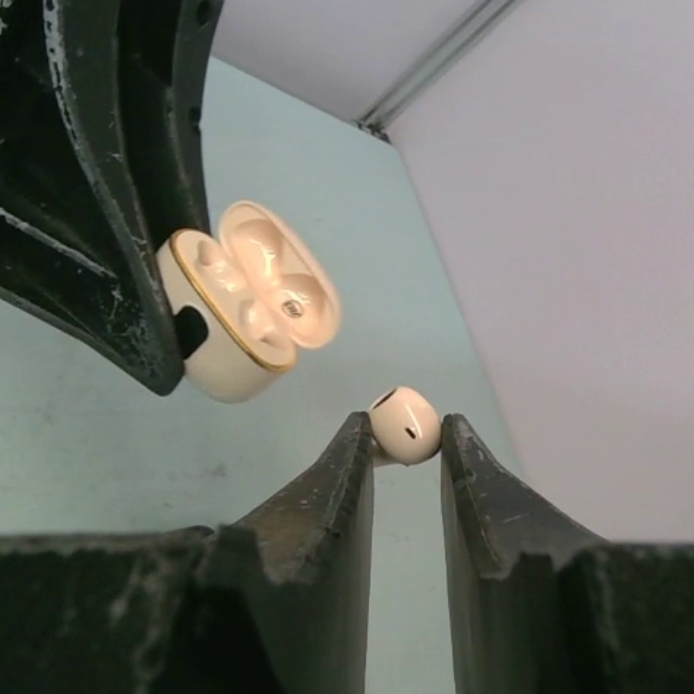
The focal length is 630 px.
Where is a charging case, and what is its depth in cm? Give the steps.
Location: (246, 278)
Opposite edges: (188, 230), (288, 369)
Size in the image = √((288 − 188)² + (369 − 230)²) = 171 px
Physical size ≈ 5.2 cm
Depth = focal length × physical size / size in the image = 630 × 5.2 / 171 = 19.2 cm
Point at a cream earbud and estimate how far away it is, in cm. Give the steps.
Location: (406, 425)
Opposite edges: (404, 387), (404, 464)
Size in the image = 464 − 387 = 77 px
Physical size ≈ 1.7 cm
Depth = focal length × physical size / size in the image = 630 × 1.7 / 77 = 13.9 cm
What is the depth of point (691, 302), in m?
0.687
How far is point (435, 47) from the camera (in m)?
0.918
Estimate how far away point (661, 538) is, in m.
0.691
